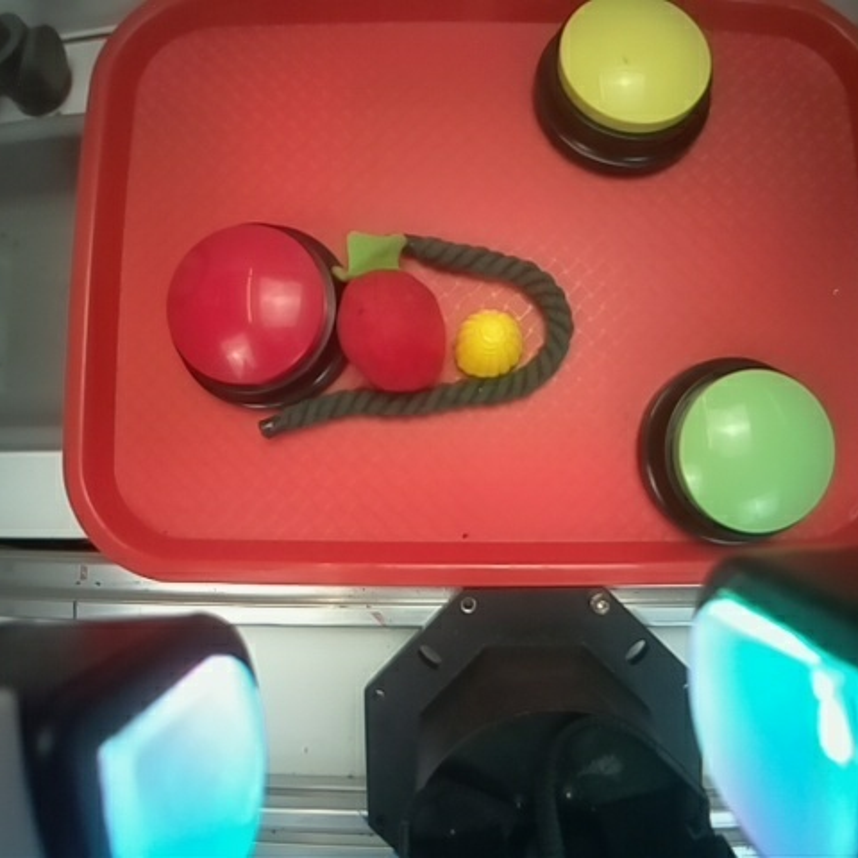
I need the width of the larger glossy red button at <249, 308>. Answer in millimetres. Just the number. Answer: 73
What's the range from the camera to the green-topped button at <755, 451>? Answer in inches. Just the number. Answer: 9.8
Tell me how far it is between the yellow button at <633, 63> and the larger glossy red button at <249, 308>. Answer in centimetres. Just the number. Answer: 20.1
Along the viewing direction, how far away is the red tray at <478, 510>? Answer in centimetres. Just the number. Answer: 28.1
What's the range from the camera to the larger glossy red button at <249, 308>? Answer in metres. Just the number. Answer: 0.245
